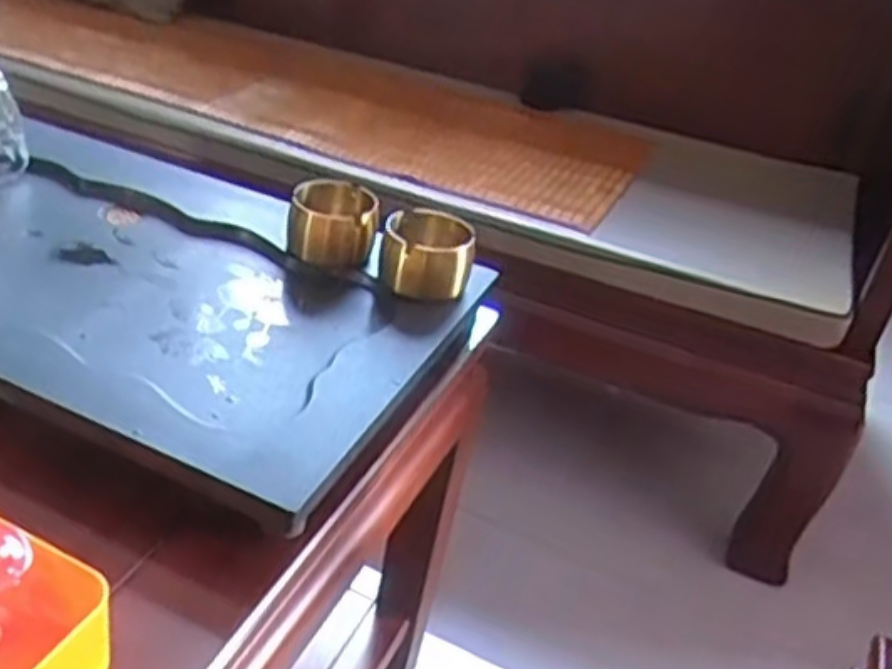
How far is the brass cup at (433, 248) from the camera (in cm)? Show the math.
Edge pixels: (380, 254), (475, 254)
Actual size ≈ 8.1 cm
Size in the image = 475 - 380 = 95 px
Focal length ≈ 960 px
Distance from the camera = focal length * actual size / size in the image = 960 * 8.1 / 95 = 81.9 cm
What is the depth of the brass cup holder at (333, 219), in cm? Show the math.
Edge pixels: (286, 222), (380, 222)
Actual size ≈ 8.3 cm
Size in the image = 380 - 286 = 94 px
Distance from the camera = focal length * actual size / size in the image = 960 * 8.3 / 94 = 84.8 cm
